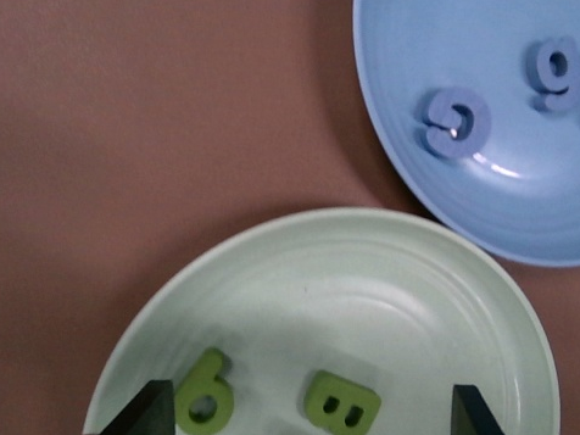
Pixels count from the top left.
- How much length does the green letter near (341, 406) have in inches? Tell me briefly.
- That's around 1.3 in.
